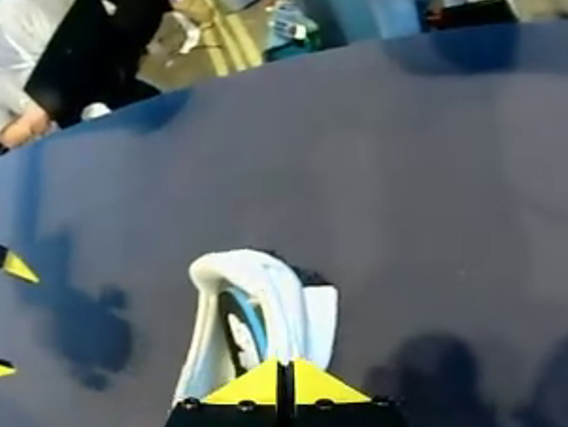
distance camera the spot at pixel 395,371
The spot at pixel 395,371 appears at a camera distance of 0.294 metres.
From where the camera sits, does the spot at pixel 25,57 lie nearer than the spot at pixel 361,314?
Nope
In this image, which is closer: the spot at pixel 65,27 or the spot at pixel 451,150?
Of the spot at pixel 65,27 and the spot at pixel 451,150, nearest the camera position is the spot at pixel 451,150.
